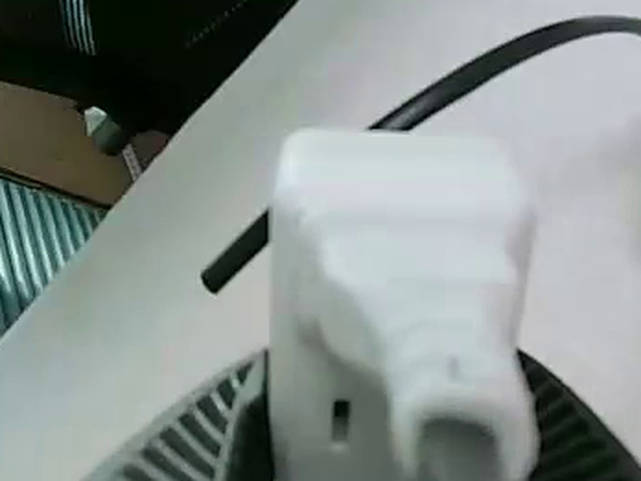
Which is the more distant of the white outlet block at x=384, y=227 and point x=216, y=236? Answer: point x=216, y=236
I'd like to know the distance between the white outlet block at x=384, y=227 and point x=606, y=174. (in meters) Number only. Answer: 0.173
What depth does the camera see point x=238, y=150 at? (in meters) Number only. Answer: 0.357
